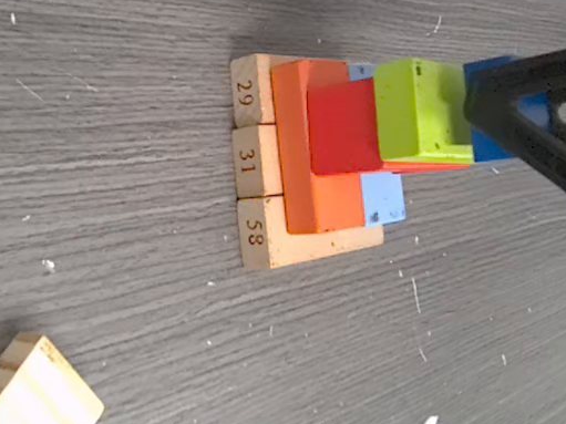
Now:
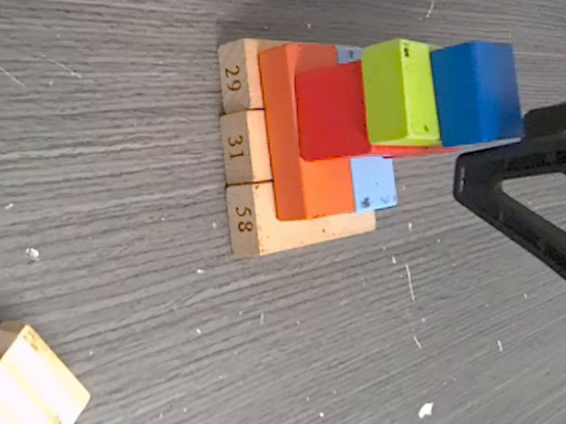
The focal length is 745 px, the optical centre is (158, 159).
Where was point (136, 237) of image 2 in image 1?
[149, 249]
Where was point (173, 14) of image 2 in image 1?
[186, 29]
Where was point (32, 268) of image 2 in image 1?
[48, 279]
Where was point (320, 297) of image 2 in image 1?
[328, 310]
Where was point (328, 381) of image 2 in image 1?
[335, 393]
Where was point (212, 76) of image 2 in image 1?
[224, 91]
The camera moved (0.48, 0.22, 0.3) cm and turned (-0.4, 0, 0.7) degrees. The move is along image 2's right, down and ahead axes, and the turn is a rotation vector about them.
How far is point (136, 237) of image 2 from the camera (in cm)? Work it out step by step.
Same point in image 1: (149, 249)
Lens distortion: small
Corrected for the turn = (149, 249) rotated by (0.4, 0, -0.7) degrees = (150, 244)
Disparity in x = 150 − 136 = 14 px
Pixels from centre = 150 − 158 = -8 px
Depth = (focal length × move right − pixels from centre × move ahead) / disparity = (745 × 0.48 − (-8) × 0.3) / 14 = (357.6 − (-2.4)) / 14 = 360 / 14 = 25.7 cm
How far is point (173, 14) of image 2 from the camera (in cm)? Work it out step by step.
Same point in image 1: (186, 29)
Lens distortion: small, but non-square pixels can throw off triangulation
Estimated depth ≈ 26.9 cm
